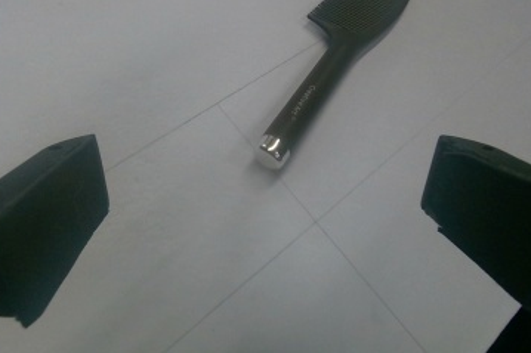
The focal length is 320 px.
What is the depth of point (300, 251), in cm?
17.4
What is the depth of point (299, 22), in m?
0.226
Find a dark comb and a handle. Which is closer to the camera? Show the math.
Dark comb: pixel (355, 19), depth: about 22.0 cm
Handle: pixel (289, 126), depth: about 17.6 cm
Comparison: 17.6 < 22.0
Answer: handle
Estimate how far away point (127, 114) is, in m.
0.188
